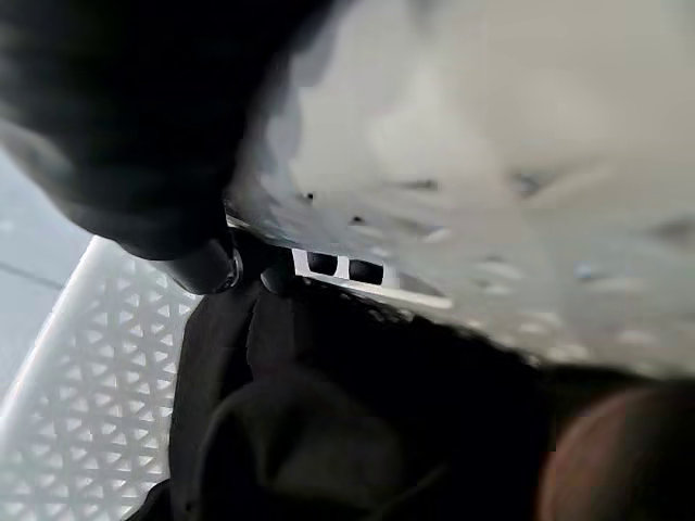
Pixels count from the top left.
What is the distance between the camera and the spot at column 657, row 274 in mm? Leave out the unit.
43
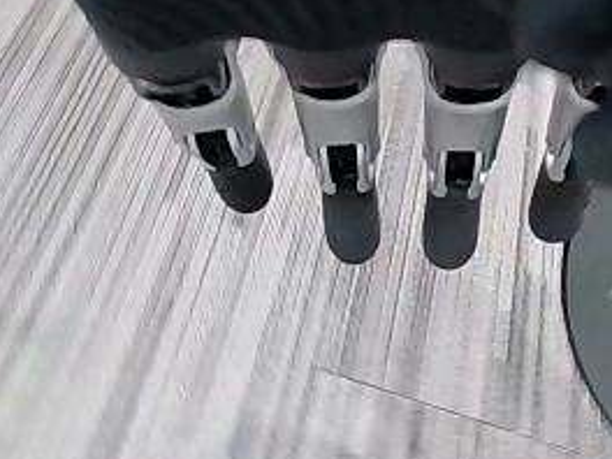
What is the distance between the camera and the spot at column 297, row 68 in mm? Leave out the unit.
123
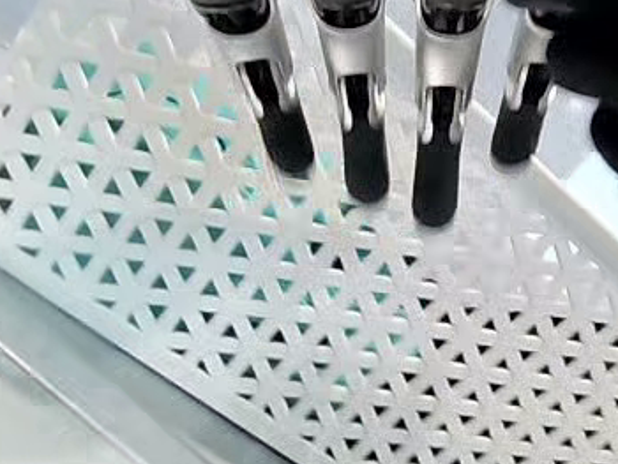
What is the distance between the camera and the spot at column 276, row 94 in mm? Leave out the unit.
141
